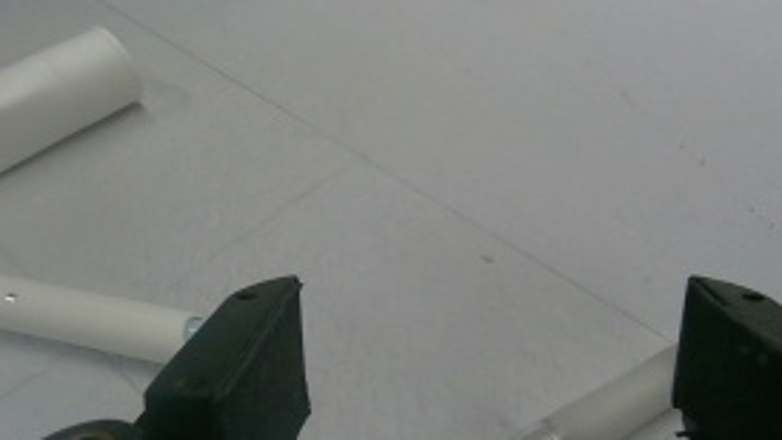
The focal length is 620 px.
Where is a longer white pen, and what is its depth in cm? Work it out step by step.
Pixel: (109, 324)
Opposite edges: (7, 329), (17, 279)
Size in pixels = √((17 − 7)² + (329 − 279)²) = 51 px
True size ≈ 1.2 cm
Depth = focal length × true size ÷ size in pixels = 620 × 1.2 ÷ 51 = 14.6 cm
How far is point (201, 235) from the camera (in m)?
0.171
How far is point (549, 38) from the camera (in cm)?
24.4
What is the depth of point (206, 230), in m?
0.173
